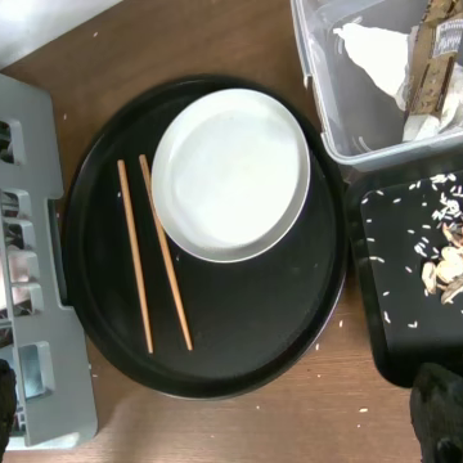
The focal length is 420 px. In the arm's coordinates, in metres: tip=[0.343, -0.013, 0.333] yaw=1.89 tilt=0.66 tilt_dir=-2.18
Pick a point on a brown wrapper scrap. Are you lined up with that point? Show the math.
Brown wrapper scrap: at (430, 58)
Where the gripper would land if it went straight down: (361, 296)
Gap right in the picture ~ 0.065 m
Gap up in the picture ~ 0.204 m
Picture right, in the arm's axes = (cos(yaw), sin(yaw)) = (cos(1.89), sin(1.89)) = (-0.314, 0.949)
Picture up, in the arm's axes = (-sin(yaw), cos(yaw)) = (-0.949, -0.314)
Move = gap right * picture right + gap up * picture up = 0.065 * (-0.314, 0.949) + 0.204 * (-0.949, -0.314) = (-0.214, -0.002) m
Target = tip + move = (0.343, -0.013) + (-0.214, -0.002) = (0.129, -0.015) m
Length of the move = sqrt((-0.214)**2 + (-0.002)**2) = 0.214 m
Lined up (within 0.02 m)? 0.214 >= 0.02, so no
